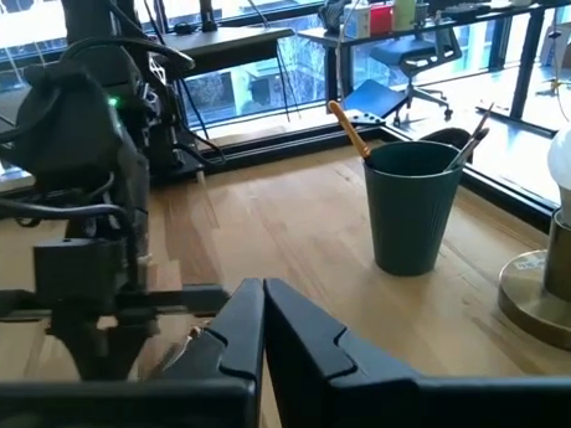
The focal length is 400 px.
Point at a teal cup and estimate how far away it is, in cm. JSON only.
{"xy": [411, 190], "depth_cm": 31.7}
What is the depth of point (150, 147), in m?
0.620
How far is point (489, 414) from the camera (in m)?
0.035
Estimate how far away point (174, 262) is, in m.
0.449
